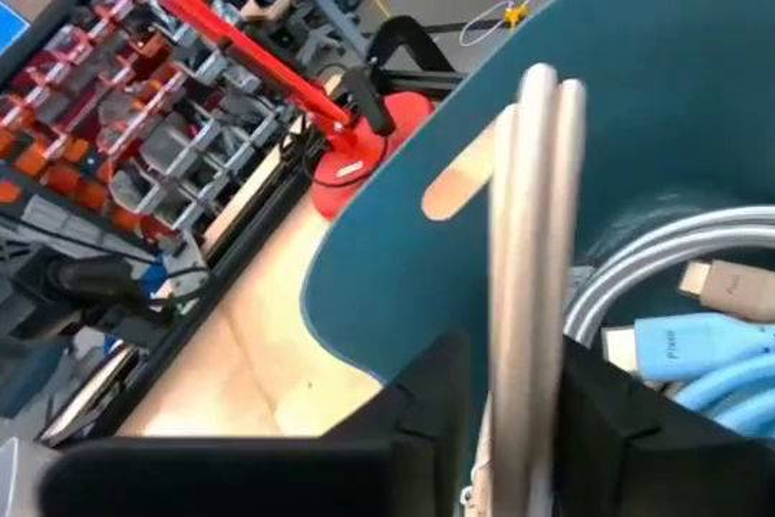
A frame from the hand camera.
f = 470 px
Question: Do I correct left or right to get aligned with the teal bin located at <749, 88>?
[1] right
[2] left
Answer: 1

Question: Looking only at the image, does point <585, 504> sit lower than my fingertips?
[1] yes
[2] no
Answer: 1

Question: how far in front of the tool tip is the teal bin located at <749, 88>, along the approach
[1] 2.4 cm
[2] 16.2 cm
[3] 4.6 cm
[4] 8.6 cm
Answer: 4

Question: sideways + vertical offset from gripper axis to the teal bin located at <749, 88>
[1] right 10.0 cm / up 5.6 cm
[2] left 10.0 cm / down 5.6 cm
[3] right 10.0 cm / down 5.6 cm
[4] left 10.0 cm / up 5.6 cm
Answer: 1

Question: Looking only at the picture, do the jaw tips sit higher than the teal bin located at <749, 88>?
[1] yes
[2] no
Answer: 2

